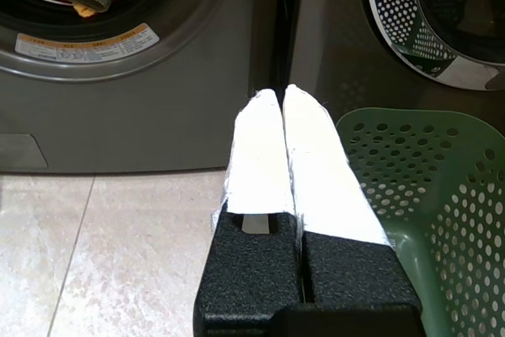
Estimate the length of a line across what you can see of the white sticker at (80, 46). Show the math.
True size: about 24.6 cm
Endpoints: (16, 51), (159, 40)
Size in pixels = sqrt((159 - 16)^2 + (51 - 40)^2) = 143 px
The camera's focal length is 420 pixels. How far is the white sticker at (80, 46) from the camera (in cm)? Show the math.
Distance = focal length * true size / size in pixels = 420 * 24.6 / 143 = 72.3 cm
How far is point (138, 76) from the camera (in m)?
0.728
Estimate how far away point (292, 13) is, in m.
0.676
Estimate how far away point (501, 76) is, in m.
0.683
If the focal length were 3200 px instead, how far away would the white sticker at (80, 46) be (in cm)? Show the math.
Distance = focal length * true size / size in pixels = 3200 * 24.6 / 143 = 550.5 cm
